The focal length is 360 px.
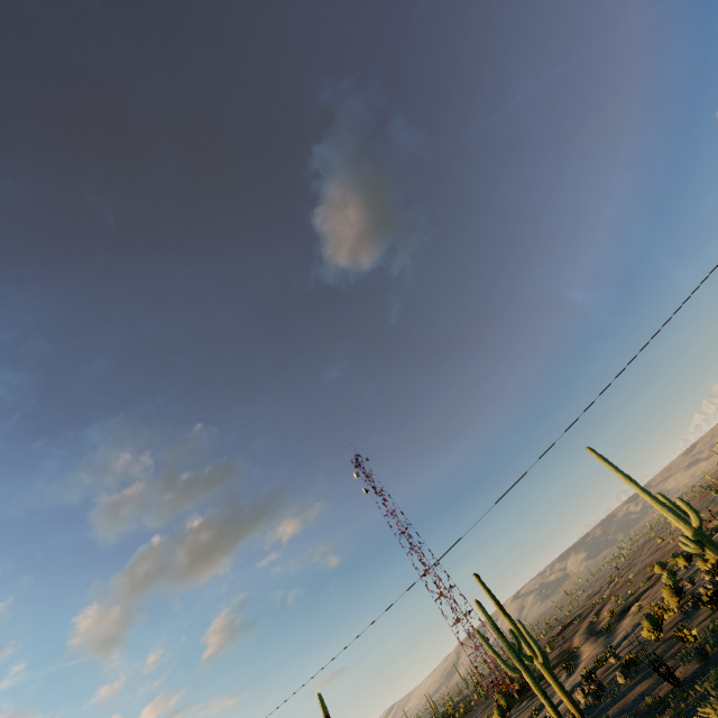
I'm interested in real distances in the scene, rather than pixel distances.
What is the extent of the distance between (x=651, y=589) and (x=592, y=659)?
25887 mm

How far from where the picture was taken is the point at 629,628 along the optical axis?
44062mm

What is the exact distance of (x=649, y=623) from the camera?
95.6 feet

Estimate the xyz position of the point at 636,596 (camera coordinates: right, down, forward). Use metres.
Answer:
(50.23, 42.92, 64.94)

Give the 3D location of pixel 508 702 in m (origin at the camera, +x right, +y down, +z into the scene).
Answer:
(23.10, 53.04, 55.38)

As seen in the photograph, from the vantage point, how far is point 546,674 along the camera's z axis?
24234mm

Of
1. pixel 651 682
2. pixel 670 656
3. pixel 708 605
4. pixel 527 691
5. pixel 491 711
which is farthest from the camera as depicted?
pixel 491 711

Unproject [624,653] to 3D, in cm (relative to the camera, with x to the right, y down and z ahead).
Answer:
(2414, 2679, 3266)

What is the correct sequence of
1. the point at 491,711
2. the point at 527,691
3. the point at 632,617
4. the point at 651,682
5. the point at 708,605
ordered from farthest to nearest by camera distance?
the point at 491,711
the point at 527,691
the point at 632,617
the point at 708,605
the point at 651,682

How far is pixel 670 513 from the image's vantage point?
20.8m

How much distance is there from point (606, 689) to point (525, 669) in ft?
32.6

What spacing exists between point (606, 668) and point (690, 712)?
2390 cm

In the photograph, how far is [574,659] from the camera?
56.1m

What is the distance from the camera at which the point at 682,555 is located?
53.8 meters

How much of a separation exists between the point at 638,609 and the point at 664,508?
45155mm

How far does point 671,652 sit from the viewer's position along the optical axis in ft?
77.2

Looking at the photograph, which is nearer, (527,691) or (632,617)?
(632,617)

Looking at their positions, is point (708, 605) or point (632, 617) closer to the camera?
point (708, 605)

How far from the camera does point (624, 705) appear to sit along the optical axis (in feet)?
69.8

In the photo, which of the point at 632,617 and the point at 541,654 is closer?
the point at 541,654

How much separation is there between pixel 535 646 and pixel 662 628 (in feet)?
43.3

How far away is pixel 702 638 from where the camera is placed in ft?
68.5

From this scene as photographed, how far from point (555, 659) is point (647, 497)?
7263cm
